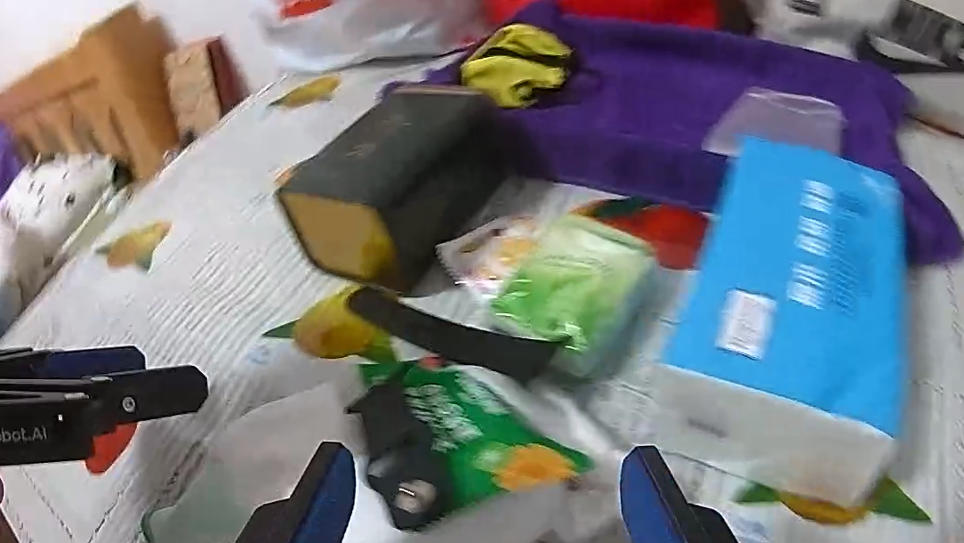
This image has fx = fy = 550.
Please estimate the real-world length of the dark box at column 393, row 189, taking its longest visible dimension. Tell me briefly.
Around 135 mm, longest side.
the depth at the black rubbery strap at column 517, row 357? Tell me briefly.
I'd estimate 230 mm.
